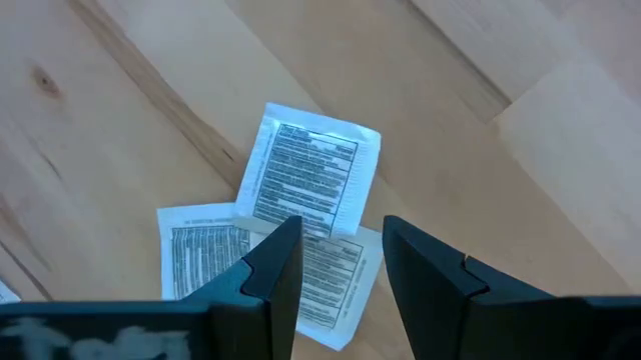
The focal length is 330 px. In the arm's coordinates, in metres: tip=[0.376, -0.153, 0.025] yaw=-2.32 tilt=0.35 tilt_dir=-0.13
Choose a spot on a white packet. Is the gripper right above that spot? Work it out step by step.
White packet: at (310, 170)
Going straight down, the gripper lands at: (356, 221)
Gap right in the image: about -0.020 m
Gap up in the image: about 0.020 m
Image right, in the arm's axes = (cos(yaw), sin(yaw)) = (cos(-2.32), sin(-2.32)) = (-0.681, -0.732)
Image up, in the arm's axes = (-sin(yaw), cos(yaw)) = (0.732, -0.681)
Move = gap right * image right + gap up * image up = -0.020 * (-0.681, -0.732) + 0.020 * (0.732, -0.681) = (0.028, 0.001) m
Goal = tip + move = (0.376, -0.153) + (0.028, 0.001) = (0.404, -0.152) m
Length of the move = sqrt(0.028^2 + 0.001^2) = 0.028 m
Lined up (within 0.02 m)? 0.028 >= 0.02, so no
